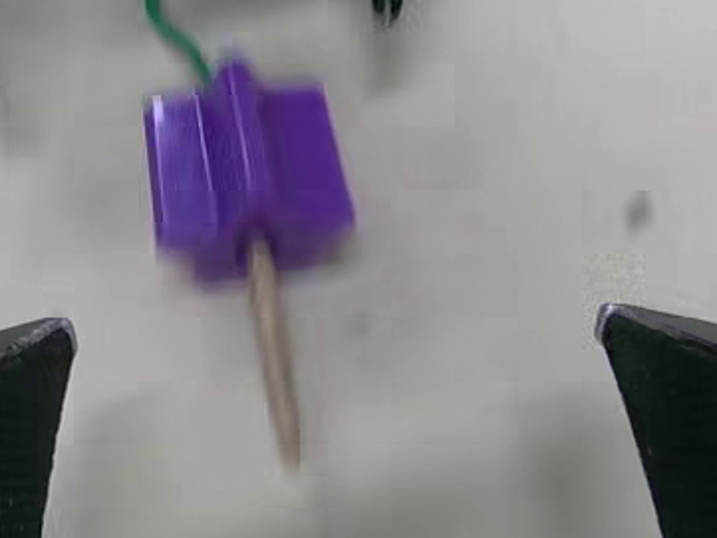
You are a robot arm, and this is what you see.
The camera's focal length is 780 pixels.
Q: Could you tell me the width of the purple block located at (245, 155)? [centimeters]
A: I'd put it at 3.3 cm.
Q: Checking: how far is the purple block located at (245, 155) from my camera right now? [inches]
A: The camera is 5.1 in from the purple block located at (245, 155).
